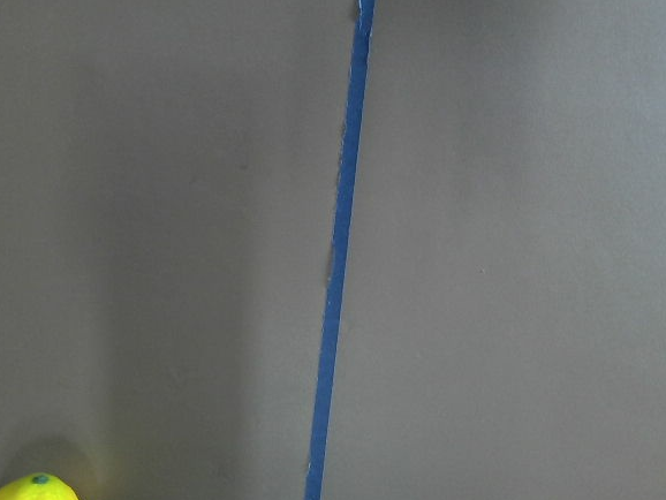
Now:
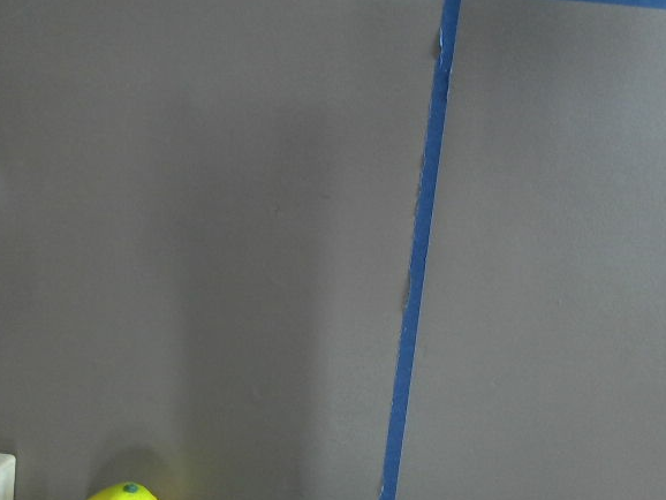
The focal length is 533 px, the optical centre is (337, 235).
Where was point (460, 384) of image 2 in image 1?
[385, 357]
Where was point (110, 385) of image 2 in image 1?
[17, 371]
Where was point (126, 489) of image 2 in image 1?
[34, 480]
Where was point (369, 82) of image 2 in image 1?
[286, 45]
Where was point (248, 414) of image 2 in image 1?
[167, 396]
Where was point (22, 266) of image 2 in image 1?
out of view
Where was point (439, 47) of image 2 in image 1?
[358, 9]
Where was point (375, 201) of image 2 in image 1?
[295, 170]
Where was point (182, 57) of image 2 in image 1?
[85, 17]
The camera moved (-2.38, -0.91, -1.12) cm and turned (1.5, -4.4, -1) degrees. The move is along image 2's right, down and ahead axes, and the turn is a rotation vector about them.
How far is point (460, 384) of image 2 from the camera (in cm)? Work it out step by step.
Match in image 1: (385, 357)
Lens distortion: small
Without the rotation = (385, 357) rotated by (-1.5, 4.4, 1) degrees = (425, 374)
Disparity in x = 425 - 460 = -35 px
Pixels from centre = 425 - 337 = 88 px
Depth = (focal length * move right - pixels from centre * move ahead) / disparity = (533 * (-2.38) - 88 * (-1.12)) / (-35) = (-1268.54 - (-98.56)) / (-35) = -1169.98 / (-35) = 33.4 cm
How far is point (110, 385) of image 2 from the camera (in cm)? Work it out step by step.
Match in image 1: (17, 371)
Lens distortion: small
Without the rotation = (17, 371) rotated by (-1.5, 4.4, 1) degrees = (66, 375)
Disparity in x = 66 - 110 = -44 px
Pixels from centre = 66 - 337 = -271 px
Depth = (focal length * move right - pixels from centre * move ahead) / disparity = (533 * (-2.38) - (-271) * (-1.12)) / (-44) = (-1268.54 - 303.52) / (-44) = -1572.06 / (-44) = 35.7 cm
